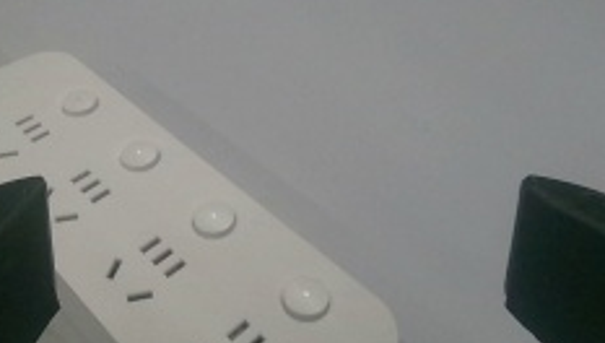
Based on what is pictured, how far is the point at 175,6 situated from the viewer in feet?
1.122

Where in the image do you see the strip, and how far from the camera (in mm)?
(172, 248), 181 mm

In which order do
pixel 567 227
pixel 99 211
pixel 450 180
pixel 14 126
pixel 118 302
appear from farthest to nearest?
pixel 450 180, pixel 14 126, pixel 99 211, pixel 118 302, pixel 567 227

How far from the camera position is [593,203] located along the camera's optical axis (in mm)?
90

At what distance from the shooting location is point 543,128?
0.979 feet

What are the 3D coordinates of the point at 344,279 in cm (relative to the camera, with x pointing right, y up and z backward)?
(1.2, -3.4, -18.0)

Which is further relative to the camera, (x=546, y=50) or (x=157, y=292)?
(x=546, y=50)

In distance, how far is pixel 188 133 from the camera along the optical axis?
0.872 ft

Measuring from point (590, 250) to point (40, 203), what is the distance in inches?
3.18

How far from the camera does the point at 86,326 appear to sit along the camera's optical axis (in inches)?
6.92

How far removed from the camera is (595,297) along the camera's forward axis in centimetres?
8.6

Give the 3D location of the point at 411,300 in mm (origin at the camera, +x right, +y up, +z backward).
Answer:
(40, -48, -219)

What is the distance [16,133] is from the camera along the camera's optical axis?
209 millimetres

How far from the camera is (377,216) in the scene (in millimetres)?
245

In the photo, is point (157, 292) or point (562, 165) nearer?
point (157, 292)

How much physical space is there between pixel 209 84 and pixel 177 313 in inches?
6.14

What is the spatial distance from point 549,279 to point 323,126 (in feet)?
0.637
